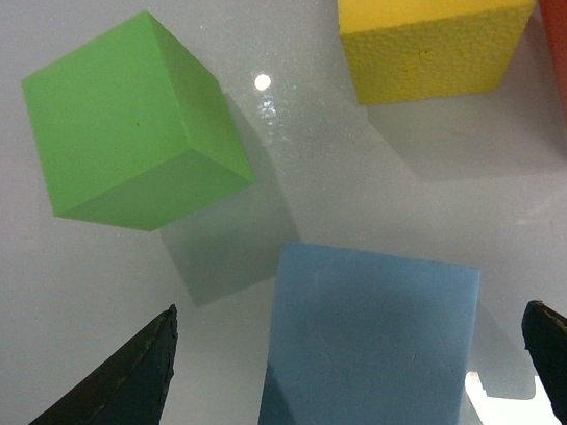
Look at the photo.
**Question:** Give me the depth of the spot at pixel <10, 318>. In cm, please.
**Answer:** around 23.8 cm

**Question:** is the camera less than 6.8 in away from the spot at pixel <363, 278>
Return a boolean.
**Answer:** true

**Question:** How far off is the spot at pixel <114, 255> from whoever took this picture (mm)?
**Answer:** around 225 mm

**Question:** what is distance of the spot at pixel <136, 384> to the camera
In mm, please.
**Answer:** around 80 mm

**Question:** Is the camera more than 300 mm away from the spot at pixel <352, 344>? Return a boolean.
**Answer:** false

